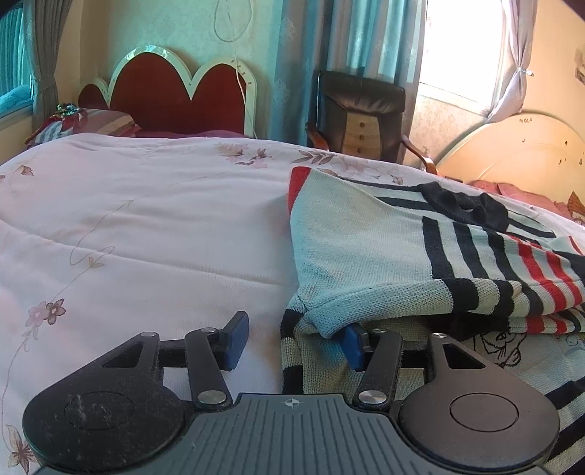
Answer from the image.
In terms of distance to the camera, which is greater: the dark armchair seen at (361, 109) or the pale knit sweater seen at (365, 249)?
the dark armchair
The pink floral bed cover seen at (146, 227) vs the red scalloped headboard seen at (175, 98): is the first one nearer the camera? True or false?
true
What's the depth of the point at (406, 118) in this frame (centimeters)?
about 122.0 centimeters
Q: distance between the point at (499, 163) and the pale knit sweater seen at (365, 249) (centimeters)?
about 180.7 centimeters
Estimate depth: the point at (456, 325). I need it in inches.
about 5.7 inches
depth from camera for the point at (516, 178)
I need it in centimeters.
about 133.9 centimeters
